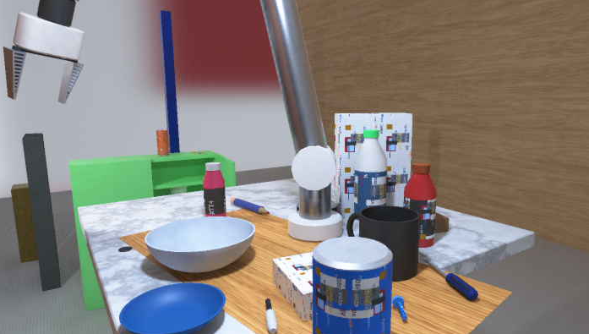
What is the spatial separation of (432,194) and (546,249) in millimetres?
2326

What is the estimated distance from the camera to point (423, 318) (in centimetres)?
43.7

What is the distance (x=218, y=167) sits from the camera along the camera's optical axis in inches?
31.98

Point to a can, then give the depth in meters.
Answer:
(351,304), 0.328 meters

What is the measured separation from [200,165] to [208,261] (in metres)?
1.71

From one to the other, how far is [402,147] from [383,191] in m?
0.12

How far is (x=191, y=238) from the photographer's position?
660 mm

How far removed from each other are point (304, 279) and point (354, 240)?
0.12 metres

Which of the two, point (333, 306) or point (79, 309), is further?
point (79, 309)

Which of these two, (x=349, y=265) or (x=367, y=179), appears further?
(x=367, y=179)

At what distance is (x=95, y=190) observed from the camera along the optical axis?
180.2 centimetres

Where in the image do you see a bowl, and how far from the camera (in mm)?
[200, 239], 664 mm

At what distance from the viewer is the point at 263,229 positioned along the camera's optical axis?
0.76 metres

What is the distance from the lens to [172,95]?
211.2cm

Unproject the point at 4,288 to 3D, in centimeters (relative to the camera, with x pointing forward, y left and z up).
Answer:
(211.7, 150.6, -63.5)

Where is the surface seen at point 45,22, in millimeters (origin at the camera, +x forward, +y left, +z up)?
(677, 416, 241)

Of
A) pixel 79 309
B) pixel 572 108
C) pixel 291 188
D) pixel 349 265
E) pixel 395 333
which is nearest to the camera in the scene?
pixel 349 265

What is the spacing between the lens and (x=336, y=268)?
327 millimetres

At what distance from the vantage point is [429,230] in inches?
25.39

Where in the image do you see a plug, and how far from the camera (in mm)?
(270, 317), 431 mm
